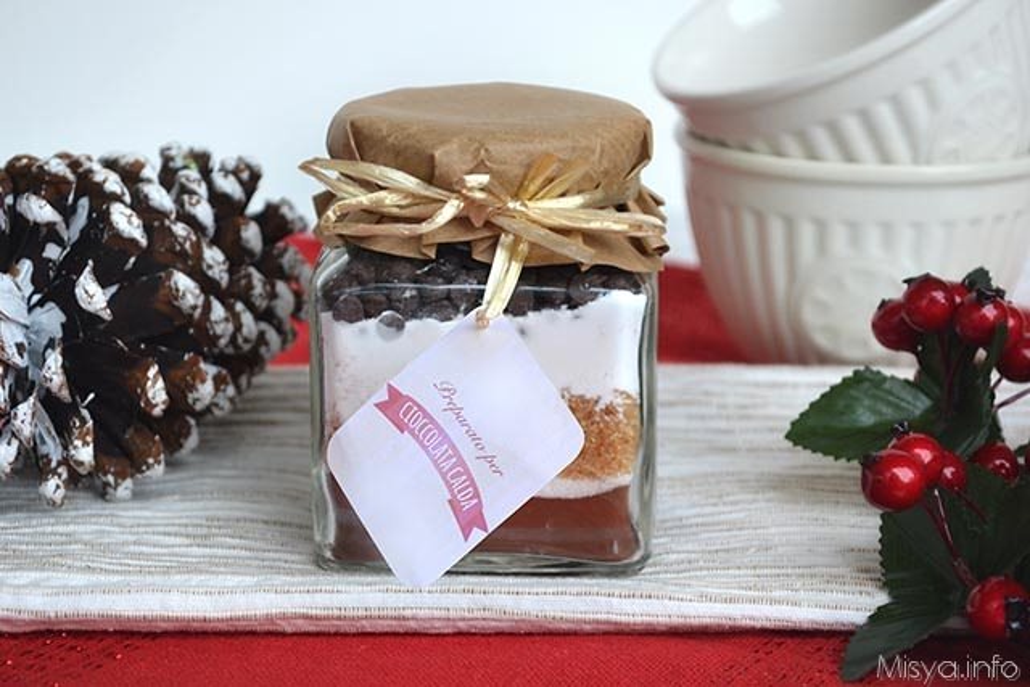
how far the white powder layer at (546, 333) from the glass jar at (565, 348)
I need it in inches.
0.2 inches
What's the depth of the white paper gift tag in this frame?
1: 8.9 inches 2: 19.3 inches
2
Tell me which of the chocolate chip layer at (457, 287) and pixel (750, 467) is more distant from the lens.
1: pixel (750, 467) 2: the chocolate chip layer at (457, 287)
1
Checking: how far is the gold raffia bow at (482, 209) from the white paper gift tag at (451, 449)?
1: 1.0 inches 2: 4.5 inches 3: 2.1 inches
3
